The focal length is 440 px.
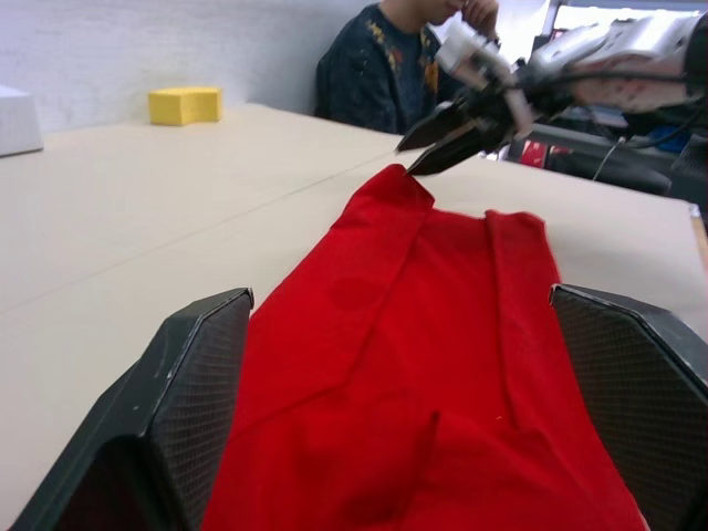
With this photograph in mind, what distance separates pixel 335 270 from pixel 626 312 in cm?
26.1

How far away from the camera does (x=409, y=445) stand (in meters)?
0.193

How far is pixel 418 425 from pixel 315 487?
0.186ft

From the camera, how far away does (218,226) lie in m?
0.403

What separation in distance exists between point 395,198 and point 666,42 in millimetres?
240

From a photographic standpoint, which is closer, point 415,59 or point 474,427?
point 474,427

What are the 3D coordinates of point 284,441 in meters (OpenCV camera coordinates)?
(-0.031, 0.078, 0.191)

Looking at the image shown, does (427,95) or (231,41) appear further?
(427,95)

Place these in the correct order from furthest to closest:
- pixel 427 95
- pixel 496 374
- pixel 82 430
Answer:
pixel 427 95
pixel 496 374
pixel 82 430

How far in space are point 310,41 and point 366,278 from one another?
753 mm

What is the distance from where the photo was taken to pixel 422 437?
7.77 inches

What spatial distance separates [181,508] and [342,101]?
1.048 m

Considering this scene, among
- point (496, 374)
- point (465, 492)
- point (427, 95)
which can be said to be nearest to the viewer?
point (465, 492)

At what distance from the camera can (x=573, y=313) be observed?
0.301 ft

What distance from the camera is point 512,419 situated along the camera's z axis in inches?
8.48

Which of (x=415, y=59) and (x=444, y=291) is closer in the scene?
(x=444, y=291)

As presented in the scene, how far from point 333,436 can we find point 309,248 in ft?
0.684

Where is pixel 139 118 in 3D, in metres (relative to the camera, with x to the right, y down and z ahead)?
(-0.353, -0.240, 0.710)

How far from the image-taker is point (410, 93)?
43.09 inches

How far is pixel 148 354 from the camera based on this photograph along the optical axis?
2.66 inches

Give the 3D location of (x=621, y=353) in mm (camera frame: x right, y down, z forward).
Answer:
(46, 15, 75)

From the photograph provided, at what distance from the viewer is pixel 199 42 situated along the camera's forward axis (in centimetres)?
73.5

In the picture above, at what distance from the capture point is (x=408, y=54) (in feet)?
3.404
